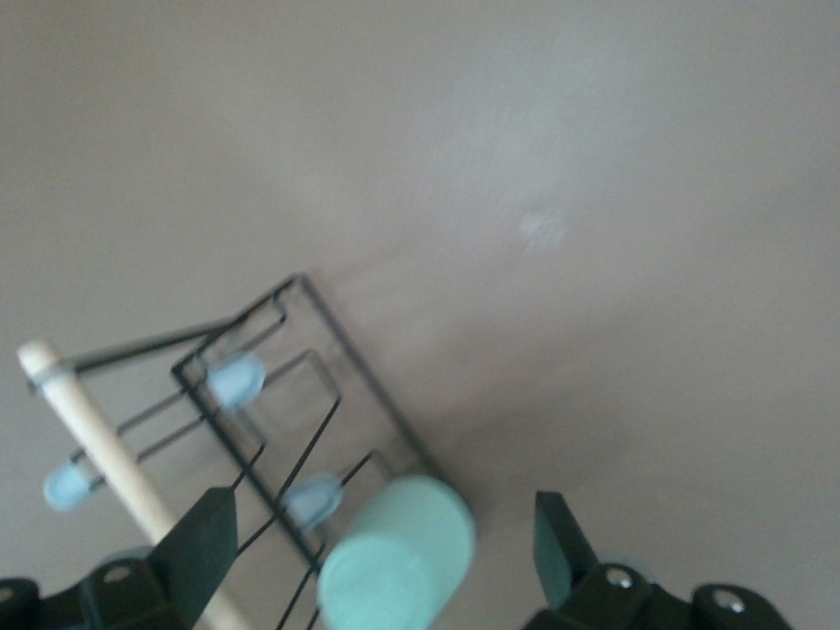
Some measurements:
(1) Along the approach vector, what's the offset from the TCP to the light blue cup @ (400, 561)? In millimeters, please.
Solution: 66mm
